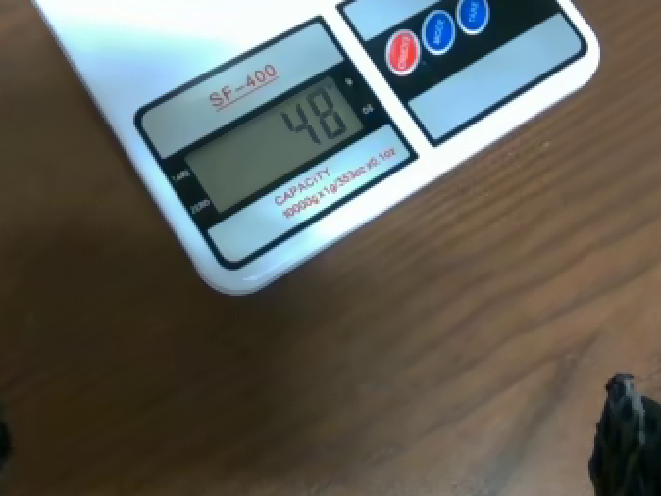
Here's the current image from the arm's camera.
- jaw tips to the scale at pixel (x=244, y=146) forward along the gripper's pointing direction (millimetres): 105
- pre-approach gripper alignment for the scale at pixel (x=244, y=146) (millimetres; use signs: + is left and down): (17, -5)
